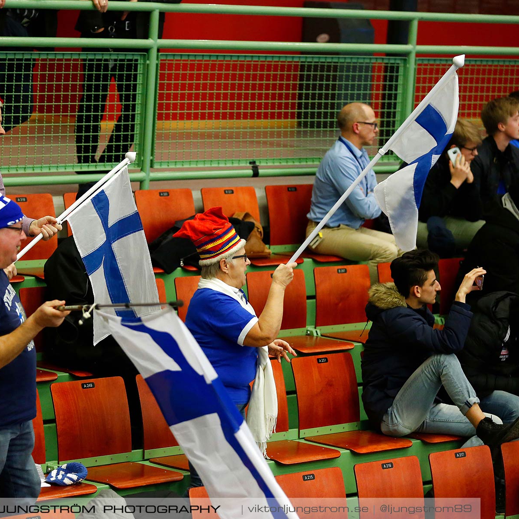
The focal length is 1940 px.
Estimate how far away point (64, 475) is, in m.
8.523
